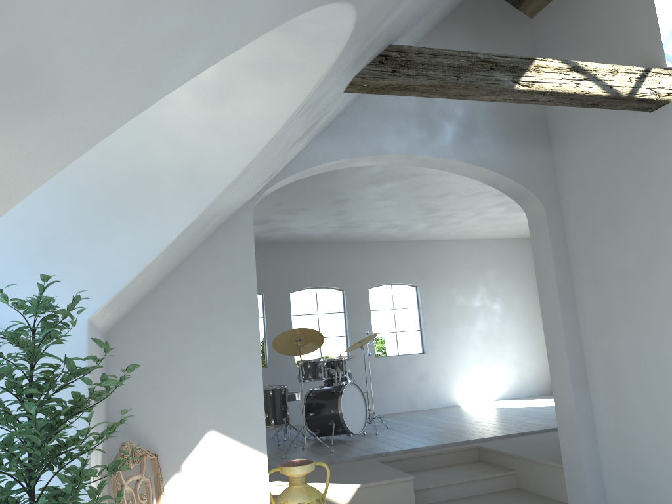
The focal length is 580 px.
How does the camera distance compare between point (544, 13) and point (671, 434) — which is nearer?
point (671, 434)

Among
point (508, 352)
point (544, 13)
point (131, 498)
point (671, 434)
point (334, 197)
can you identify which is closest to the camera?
point (131, 498)

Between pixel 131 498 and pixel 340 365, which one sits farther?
pixel 340 365

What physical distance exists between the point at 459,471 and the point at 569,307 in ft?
6.66

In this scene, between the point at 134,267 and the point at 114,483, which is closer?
the point at 134,267

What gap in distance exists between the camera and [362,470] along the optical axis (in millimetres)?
5437

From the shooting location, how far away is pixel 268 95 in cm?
254

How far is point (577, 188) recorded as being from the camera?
4948 mm

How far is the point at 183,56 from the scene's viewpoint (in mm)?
1054

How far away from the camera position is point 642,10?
14.0 feet

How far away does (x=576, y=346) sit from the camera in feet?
16.1

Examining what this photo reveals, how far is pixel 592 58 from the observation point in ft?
15.6

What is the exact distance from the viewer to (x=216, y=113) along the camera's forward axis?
257 centimetres

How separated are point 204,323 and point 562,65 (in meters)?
2.95

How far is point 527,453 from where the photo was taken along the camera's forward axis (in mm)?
5582

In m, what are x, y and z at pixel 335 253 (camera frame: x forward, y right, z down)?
(9.94, -0.01, 0.03)

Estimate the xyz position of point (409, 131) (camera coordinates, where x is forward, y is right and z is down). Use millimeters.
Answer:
(4821, 612, -998)

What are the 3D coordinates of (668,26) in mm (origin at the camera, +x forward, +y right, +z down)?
(4154, 2372, -1609)

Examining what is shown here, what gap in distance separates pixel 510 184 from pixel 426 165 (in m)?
0.77

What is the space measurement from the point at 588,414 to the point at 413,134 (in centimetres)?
274

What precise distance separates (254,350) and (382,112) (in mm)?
2180

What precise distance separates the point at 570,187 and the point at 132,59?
4.75 metres

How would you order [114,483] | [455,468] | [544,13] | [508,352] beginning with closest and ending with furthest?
1. [114,483]
2. [544,13]
3. [455,468]
4. [508,352]
